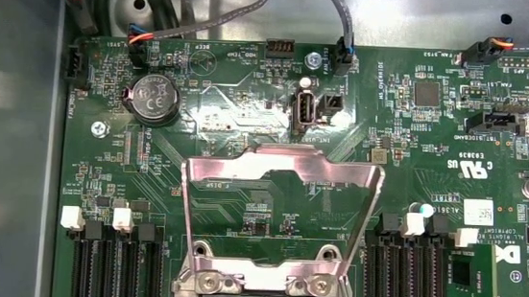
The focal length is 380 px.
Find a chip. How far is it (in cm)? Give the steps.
Location: (426, 91)
Opposite edges: (415, 94), (439, 94)
Size in pixels = 439 - 415 = 24 px
Real size: about 1.1 cm
Depth = focal length * real size / size in pixels = 380 * 1.1 / 24 = 17.4 cm
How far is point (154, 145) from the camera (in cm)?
16.9
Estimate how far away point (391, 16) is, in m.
0.19
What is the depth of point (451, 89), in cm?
17.2
